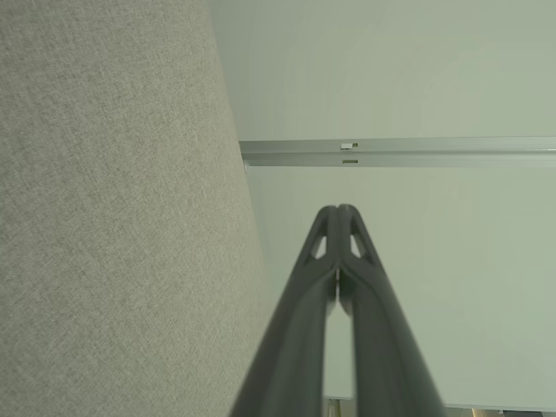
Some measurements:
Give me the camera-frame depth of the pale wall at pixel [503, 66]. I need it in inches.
21.3 in
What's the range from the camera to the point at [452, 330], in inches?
36.0 in
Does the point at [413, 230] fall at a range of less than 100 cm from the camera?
Yes
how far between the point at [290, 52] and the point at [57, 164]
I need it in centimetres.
53.1 cm
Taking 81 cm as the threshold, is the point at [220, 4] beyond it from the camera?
No
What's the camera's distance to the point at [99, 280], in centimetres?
18.5 cm
